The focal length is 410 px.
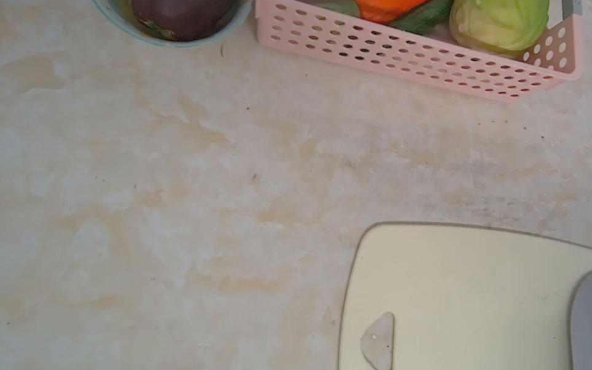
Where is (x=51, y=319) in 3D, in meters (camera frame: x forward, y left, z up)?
(0.312, 0.159, -0.082)

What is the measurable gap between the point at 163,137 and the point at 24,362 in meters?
0.160

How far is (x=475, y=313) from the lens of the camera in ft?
1.177

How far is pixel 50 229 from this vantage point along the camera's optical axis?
0.318 metres

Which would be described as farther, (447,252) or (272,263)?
(447,252)

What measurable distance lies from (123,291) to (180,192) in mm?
74

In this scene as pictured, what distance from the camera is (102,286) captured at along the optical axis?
31.9cm

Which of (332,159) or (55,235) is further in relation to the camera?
(332,159)

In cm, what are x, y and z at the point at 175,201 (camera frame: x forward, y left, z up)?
(33.3, 8.8, -1.1)

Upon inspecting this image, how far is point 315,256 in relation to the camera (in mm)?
344

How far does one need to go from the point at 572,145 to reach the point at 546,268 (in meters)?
0.130

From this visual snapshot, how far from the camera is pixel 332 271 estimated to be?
345mm

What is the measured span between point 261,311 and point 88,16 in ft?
0.834

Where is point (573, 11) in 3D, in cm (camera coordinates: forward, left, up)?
(33.1, -25.3, 14.8)

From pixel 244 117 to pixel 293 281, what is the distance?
13.1 cm

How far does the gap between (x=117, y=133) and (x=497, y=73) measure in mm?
314

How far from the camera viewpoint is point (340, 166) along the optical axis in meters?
0.358

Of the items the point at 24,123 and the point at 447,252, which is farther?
the point at 447,252

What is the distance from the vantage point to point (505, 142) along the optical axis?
391 millimetres

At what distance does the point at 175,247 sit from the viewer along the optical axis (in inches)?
12.97

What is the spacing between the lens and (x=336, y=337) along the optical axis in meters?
0.339
